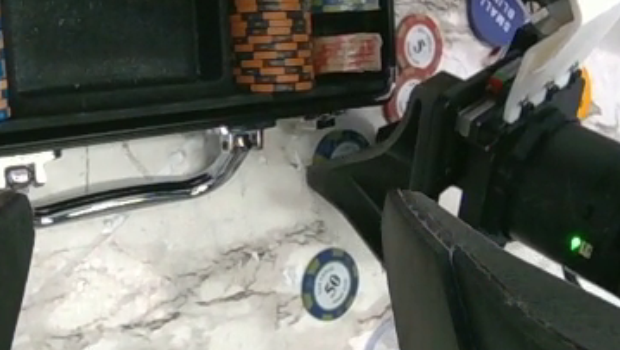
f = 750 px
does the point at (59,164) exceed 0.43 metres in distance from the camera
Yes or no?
no

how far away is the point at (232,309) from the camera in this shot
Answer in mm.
Depth: 383 millimetres.

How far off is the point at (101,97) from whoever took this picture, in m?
The depth is 0.296 metres.

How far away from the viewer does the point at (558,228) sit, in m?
The camera is 0.305 metres from the point at (558,228).

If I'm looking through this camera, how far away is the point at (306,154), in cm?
Somewhere near 40.4 centimetres.

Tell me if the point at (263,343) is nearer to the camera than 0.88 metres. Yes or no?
yes

